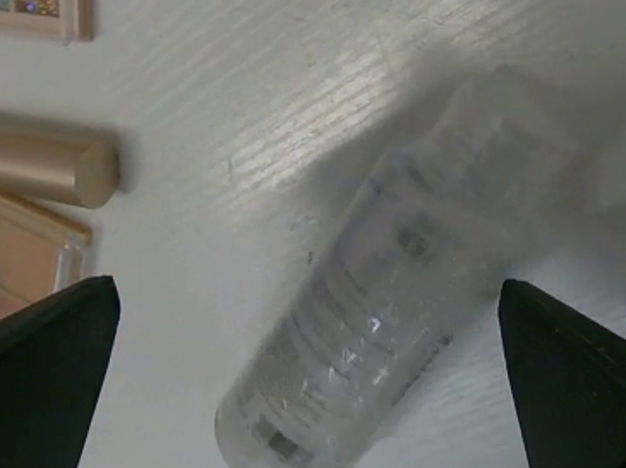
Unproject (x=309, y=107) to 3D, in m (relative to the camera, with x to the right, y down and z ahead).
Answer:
(-0.001, -0.034, 0.180)

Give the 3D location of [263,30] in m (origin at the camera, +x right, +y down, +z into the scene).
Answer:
(-0.013, -0.054, 0.178)

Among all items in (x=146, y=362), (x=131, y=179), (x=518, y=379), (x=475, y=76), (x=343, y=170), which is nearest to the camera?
(x=518, y=379)

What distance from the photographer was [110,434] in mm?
250

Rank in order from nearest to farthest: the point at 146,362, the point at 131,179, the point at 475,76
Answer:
1. the point at 475,76
2. the point at 131,179
3. the point at 146,362

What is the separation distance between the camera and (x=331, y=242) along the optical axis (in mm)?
183

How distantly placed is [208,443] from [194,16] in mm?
140

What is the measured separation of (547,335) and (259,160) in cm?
10.0

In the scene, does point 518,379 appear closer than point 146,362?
Yes

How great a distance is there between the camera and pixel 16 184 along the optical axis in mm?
210

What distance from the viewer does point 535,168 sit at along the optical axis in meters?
0.162

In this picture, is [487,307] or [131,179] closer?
[487,307]

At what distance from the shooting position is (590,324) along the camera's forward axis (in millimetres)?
114

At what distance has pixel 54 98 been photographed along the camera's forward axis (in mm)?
212

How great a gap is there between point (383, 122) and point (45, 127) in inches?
4.43

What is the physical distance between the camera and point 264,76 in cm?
18.2

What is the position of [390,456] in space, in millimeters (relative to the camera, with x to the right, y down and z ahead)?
(24, 68, 206)

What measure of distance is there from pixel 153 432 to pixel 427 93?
15.5 cm

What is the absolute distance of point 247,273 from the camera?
20.4 centimetres

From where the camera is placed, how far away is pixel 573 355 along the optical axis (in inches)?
4.13

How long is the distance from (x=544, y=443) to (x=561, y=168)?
2.71 inches

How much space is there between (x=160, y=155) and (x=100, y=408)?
0.337 ft

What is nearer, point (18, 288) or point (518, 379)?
point (518, 379)
